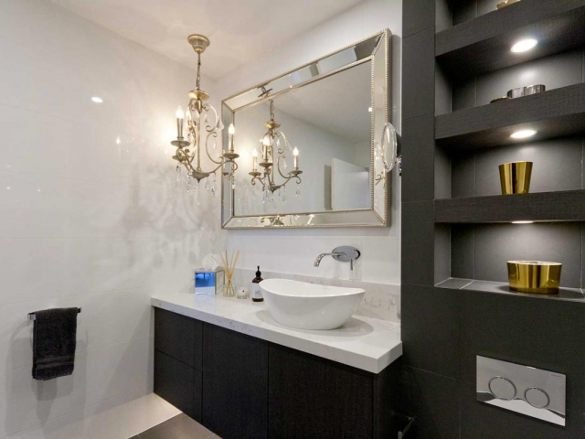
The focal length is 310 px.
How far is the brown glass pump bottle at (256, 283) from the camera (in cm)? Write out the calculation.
Edges: (257, 266), (258, 301)
Actual size ≈ 21.5 cm
Apparent size = √((258 - 257)² + (301 - 266)²) = 35 px
Depth = focal length · actual size / apparent size = 310 · 21.5 / 35 = 190.4 cm
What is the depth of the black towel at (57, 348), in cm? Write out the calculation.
Edges: (54, 308), (54, 378)
Actual size ≈ 35.0 cm
Apparent size = 378 - 308 = 70 px
Depth = focal length · actual size / apparent size = 310 · 35.0 / 70 = 155.0 cm
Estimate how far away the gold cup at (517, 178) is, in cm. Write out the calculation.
Edges: (499, 177), (531, 177)
Actual size ≈ 10.8 cm
Apparent size = 531 - 499 = 32 px
Depth = focal length · actual size / apparent size = 310 · 10.8 / 32 = 104.6 cm
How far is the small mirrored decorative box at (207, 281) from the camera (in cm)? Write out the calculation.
Edges: (194, 281), (224, 281)
Actual size ≈ 20.8 cm
Apparent size = 224 - 194 = 30 px
Depth = focal length · actual size / apparent size = 310 · 20.8 / 30 = 214.9 cm
